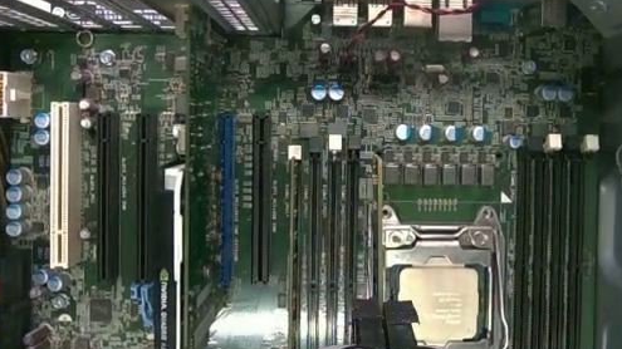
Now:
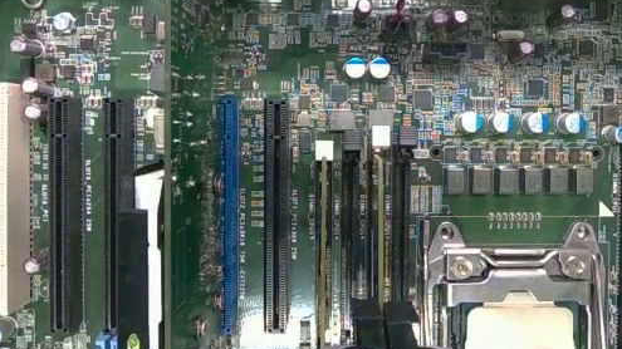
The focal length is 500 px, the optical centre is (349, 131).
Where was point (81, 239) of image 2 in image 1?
[118, 215]
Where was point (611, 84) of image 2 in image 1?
[510, 105]
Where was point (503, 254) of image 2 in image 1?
[427, 229]
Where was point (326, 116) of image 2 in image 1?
[298, 127]
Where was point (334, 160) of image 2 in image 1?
[303, 159]
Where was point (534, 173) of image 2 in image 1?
[450, 170]
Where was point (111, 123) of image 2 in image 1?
[142, 131]
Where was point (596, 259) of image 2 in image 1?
[496, 233]
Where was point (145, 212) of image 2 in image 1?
[172, 191]
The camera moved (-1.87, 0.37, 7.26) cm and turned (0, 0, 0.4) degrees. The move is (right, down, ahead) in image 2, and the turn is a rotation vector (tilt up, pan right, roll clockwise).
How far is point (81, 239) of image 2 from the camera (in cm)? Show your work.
Same point in image 1: (118, 215)
Lens distortion: small
Without the rotation = (118, 215) rotated by (0, 0, -0.4) degrees = (119, 217)
Parallax in x = 119 - 81 = 38 px
Pixels from centre = 119 - 349 = -230 px
Depth = (focal length * move right - pixels from centre * move ahead) / parallax = (500 * (-1.87) - (-230) * 7.26) / 38 = (-935 - (-1669.8)) / 38 = 734.8 / 38 = 19.3 cm
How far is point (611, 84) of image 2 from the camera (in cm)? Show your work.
Same point in image 1: (510, 105)
Lens distortion: small
Without the rotation = (510, 105) rotated by (0, 0, -0.4) degrees = (510, 104)
Parallax in x = 510 - 611 = -101 px
Pixels from centre = 510 - 349 = 161 px
Depth = (focal length * move right - pixels from centre * move ahead) / parallax = (500 * (-1.87) - 161 * 7.26) / (-101) = (-935 - 1168.86) / (-101) = -2103.86 / (-101) = 20.8 cm
